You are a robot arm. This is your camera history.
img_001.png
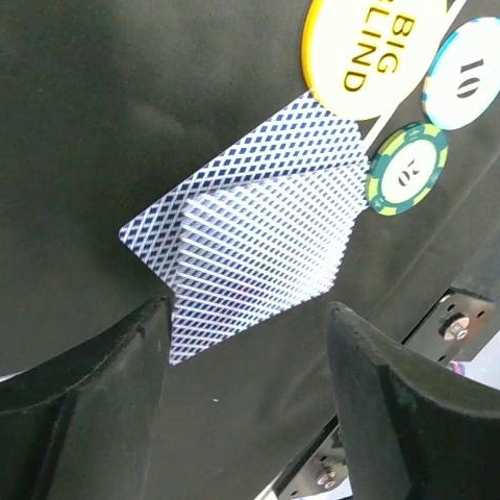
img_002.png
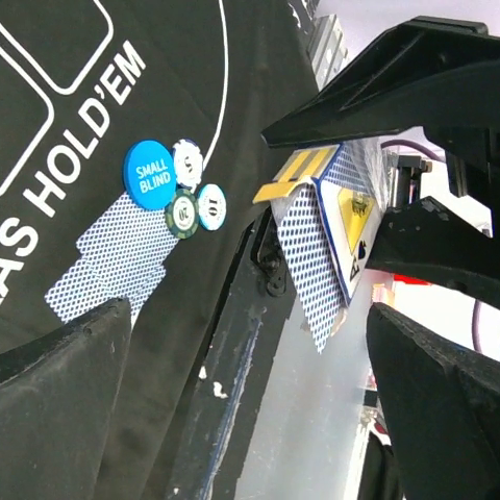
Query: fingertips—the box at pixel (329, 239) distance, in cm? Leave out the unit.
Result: 5.0
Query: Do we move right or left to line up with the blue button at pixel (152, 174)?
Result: left
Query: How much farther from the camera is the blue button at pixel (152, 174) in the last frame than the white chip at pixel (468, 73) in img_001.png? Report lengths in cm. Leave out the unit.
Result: 16.0
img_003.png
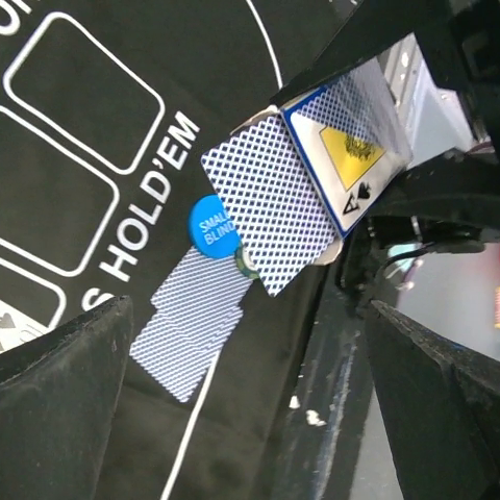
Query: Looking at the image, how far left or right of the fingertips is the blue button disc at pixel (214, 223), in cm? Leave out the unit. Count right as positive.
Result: -2.8
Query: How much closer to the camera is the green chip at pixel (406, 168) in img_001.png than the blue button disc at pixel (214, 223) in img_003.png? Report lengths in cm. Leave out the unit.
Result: 17.1
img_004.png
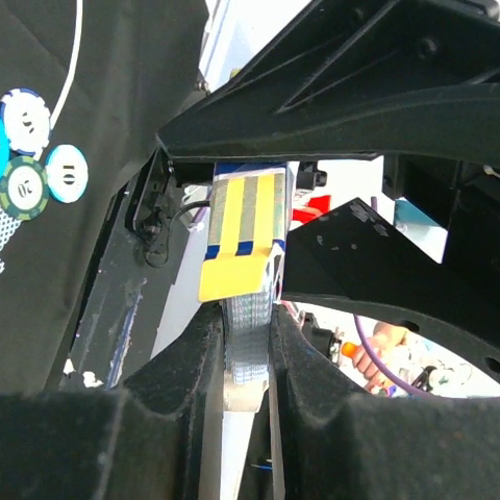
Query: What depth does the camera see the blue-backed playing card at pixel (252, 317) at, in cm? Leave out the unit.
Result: 11.9
